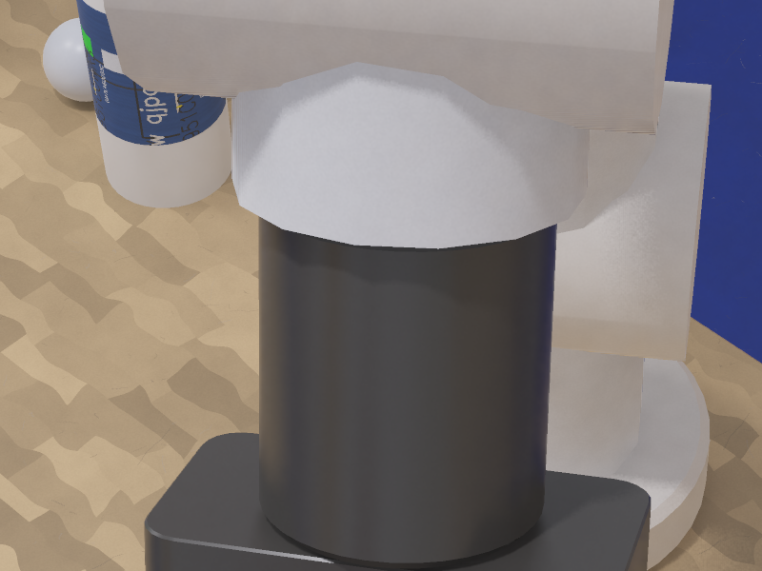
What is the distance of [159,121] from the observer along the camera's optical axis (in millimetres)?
1079

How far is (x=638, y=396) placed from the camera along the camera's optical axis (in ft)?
3.106

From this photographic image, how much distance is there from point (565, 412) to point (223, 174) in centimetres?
26.9

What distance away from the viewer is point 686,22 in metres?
2.486

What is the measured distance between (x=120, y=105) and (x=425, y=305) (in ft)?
1.913

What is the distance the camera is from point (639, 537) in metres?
0.556

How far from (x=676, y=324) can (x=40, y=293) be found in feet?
1.135

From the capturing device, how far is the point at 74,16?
3.976ft

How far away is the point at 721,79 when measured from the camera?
2.426 m

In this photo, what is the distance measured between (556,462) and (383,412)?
1.400ft

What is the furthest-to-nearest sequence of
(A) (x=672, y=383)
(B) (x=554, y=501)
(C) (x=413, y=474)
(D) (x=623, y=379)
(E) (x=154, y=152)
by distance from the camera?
(E) (x=154, y=152), (A) (x=672, y=383), (D) (x=623, y=379), (B) (x=554, y=501), (C) (x=413, y=474)

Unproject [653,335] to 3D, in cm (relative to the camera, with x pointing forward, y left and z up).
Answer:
(86.0, -9.6, -1.8)

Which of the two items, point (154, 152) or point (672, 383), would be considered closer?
point (672, 383)

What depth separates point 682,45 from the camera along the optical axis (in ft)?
8.080

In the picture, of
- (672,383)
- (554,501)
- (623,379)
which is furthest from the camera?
(672,383)

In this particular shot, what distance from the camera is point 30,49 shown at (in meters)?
1.196

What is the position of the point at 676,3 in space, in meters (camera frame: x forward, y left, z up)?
(2.506, -0.304, 0.290)

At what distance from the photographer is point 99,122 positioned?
3.617ft

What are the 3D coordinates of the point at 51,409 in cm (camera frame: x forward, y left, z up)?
(103.9, 14.0, -5.3)

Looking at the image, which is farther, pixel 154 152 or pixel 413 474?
pixel 154 152

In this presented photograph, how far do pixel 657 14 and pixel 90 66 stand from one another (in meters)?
0.640

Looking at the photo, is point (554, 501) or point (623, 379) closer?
point (554, 501)
